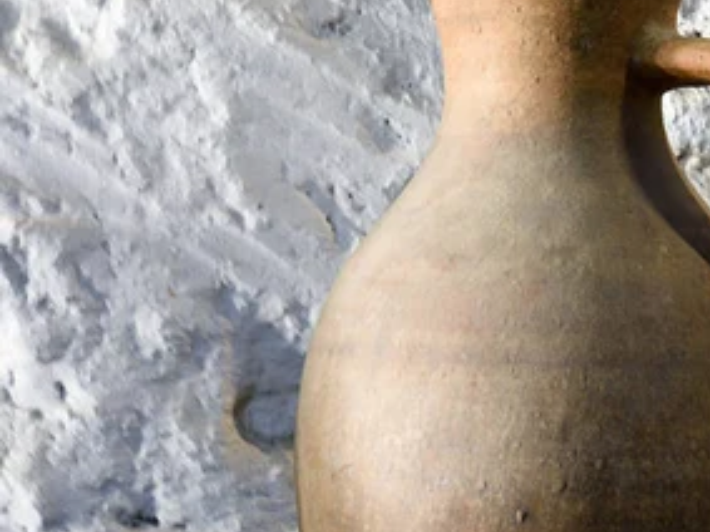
More than 0.8 m between the camera and the jug neck at [543, 43]? Return a boolean.
Answer: true
which is deeper the clay jug at [560, 425] or the spot at [144, 237]
Answer: spot at [144, 237]
distance camera the spot at [651, 299]
Measure in m.
Answer: 1.020
How far off is the spot at [530, 126] from whoever took this picture? Measure in m.
Answer: 1.062
what depth is the spot at [68, 452] at
Measure in m.
Answer: 1.169
The clay jug at [560, 425] is how far from the jug neck at [543, 43]? Measure in m.
Answer: 0.165
